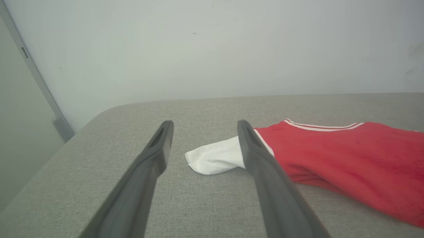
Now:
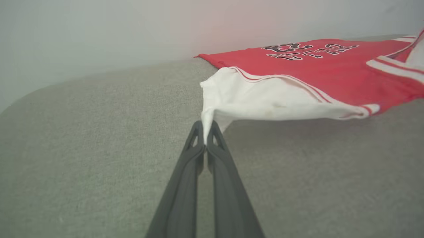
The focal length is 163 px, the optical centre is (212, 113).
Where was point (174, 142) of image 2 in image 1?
[206, 140]
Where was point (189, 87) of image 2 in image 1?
[221, 113]
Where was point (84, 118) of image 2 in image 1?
[154, 122]
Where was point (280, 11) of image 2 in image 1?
[298, 69]
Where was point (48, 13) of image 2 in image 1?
[138, 60]
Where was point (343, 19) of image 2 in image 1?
[357, 78]
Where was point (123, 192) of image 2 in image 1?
[174, 160]
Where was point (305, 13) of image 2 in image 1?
[320, 72]
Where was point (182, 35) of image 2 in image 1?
[220, 81]
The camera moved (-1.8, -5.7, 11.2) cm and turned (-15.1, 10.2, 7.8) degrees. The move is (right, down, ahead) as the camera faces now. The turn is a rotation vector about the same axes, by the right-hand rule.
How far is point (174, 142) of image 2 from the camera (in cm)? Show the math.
In image 1: (206, 140)
Lens distortion: small
Without the rotation = (206, 140) rotated by (15.1, -10.2, -7.8) degrees = (177, 99)
Shift in y = 99 - 142 = -43 px
Pixels from centre = 99 - 113 = -14 px
Depth = (focal length × move down - pixels from centre × move ahead) / shift = (163 × (-5.7) - (-14) × 11.2) / (-43) = (-929.1 - (-156.8)) / (-43) = -772.3 / (-43) = 18.0 cm
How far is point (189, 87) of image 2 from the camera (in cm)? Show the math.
In image 1: (221, 113)
Lens distortion: small
Without the rotation = (221, 113) rotated by (15.1, -10.2, -7.8) degrees = (188, 70)
Shift in y = 70 - 87 = -17 px
Pixels from centre = 70 - 113 = -43 px
Depth = (focal length × move down - pixels from centre × move ahead) / shift = (163 × (-5.7) - (-43) × 11.2) / (-17) = (-929.1 - (-481.6)) / (-17) = -447.5 / (-17) = 26.3 cm
